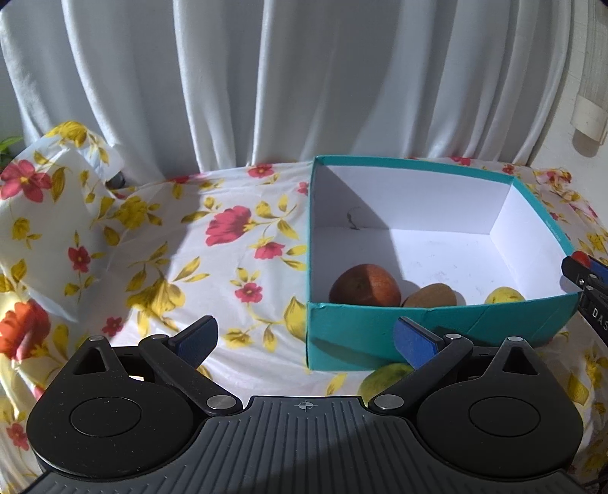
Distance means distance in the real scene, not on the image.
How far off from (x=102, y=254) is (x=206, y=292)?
193 millimetres

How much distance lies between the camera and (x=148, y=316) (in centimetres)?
27.7

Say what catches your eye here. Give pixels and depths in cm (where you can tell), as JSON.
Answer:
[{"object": "flowered cloth", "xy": [171, 247], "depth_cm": 37.1}, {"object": "teal box", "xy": [437, 327]}, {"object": "yellow-green fruit", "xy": [505, 295], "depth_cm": 23.7}, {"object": "brown kiwi", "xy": [431, 295], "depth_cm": 26.2}, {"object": "red-orange fruit", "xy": [365, 285], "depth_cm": 25.4}]

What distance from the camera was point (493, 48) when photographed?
35.1cm

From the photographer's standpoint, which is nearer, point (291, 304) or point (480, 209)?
point (291, 304)

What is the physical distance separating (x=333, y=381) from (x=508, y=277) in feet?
0.931

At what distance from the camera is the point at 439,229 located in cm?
38.4

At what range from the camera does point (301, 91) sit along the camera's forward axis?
408mm

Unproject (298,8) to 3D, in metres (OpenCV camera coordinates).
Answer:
(-0.009, -0.348, 0.297)

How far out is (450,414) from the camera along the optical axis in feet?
0.168

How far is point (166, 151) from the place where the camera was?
0.459m

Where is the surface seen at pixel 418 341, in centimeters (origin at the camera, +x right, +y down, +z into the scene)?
(4.9, 3.9, 11.0)

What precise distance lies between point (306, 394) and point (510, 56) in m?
0.697

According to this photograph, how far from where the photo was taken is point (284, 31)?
1.048ft

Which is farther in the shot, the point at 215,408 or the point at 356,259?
the point at 356,259

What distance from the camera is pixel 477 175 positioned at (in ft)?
1.044

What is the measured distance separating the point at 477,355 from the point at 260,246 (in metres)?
0.313
